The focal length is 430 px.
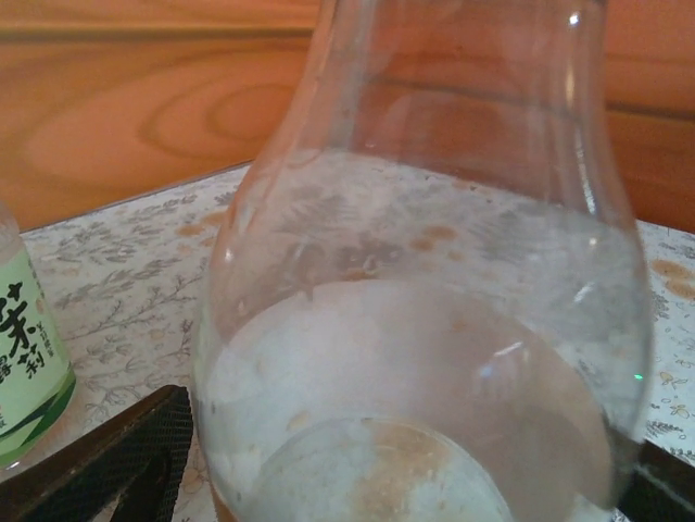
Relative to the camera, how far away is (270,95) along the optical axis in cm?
71.1

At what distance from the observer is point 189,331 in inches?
12.53

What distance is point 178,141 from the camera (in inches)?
23.88

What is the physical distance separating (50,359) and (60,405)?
27mm

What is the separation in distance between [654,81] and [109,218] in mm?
671

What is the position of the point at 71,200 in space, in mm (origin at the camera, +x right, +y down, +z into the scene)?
(-339, -73, 514)

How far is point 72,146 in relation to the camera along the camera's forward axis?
19.50 inches

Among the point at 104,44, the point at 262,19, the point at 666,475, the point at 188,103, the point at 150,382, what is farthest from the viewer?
the point at 262,19

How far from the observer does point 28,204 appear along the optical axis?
1.569 ft

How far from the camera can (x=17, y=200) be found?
469 mm

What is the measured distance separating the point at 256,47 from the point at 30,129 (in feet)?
1.114

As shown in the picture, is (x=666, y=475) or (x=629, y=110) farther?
(x=629, y=110)

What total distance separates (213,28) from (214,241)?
1.121 feet

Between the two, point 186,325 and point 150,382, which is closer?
point 150,382

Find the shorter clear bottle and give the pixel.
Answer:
(424, 327)

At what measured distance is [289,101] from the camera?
2.453ft

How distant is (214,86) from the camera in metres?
0.621

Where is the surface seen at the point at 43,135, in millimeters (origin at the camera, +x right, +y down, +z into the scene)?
(-340, -139, 469)
